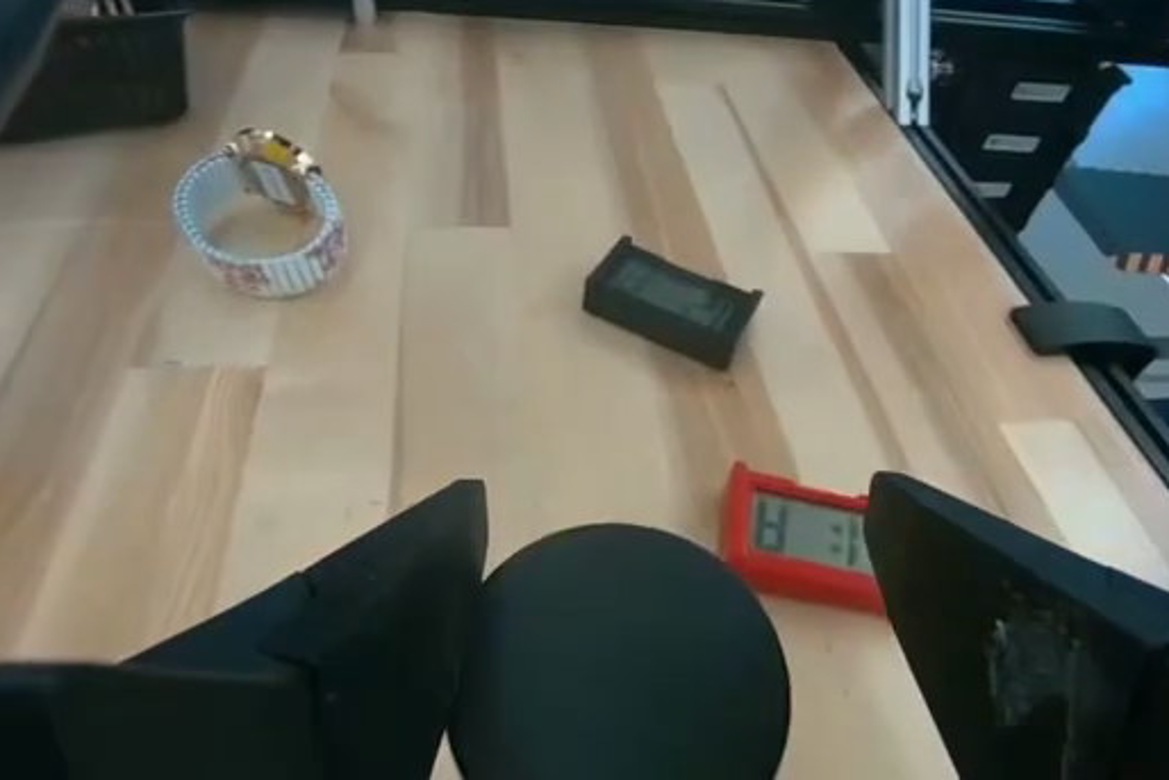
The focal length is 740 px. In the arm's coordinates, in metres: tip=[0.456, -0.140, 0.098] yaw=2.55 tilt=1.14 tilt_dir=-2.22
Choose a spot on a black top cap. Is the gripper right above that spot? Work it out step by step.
Black top cap: at (615, 656)
Going straight down, the gripper lands at: (607, 756)
Gap right in the image ~ -0.010 m
Gap up in the image ~ -0.023 m (measured in the arm's xy plane; from this camera angle, the point appears above the landing spot)
Image right, in the arm's axes = (cos(yaw), sin(yaw)) = (cos(2.55), sin(2.55)) = (-0.830, 0.558)
Image up, in the arm's axes = (-sin(yaw), cos(yaw)) = (-0.558, -0.830)
Move = gap right * image right + gap up * image up = -0.010 * (-0.830, 0.558) + (-0.023) * (-0.558, -0.830) = (0.021, 0.014) m
Goal = tip + move = (0.456, -0.140) + (0.021, 0.014) = (0.477, -0.126) m
Distance to move = sqrt(0.021**2 + 0.014**2) = 0.025 m
Lined up (within 0.02 m)? 0.025 >= 0.02, so no
